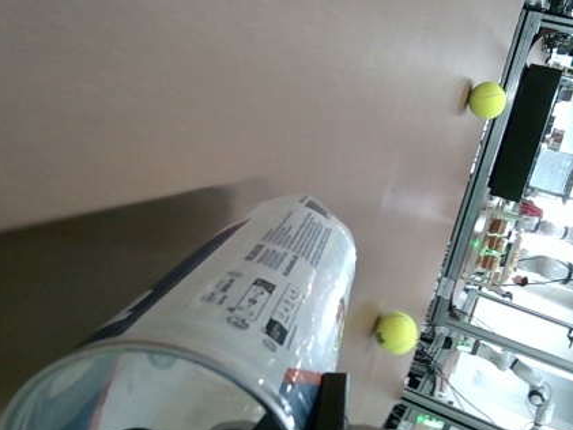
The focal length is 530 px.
d_depth(the spot at pixel (174, 119), the can at (223, 327)) (metres) = 0.105
d_depth(the spot at pixel (381, 51), the spot at pixel (225, 202)) (metres) = 0.150
d_depth(the spot at pixel (23, 368), the spot at pixel (40, 37)) (metres) = 0.037
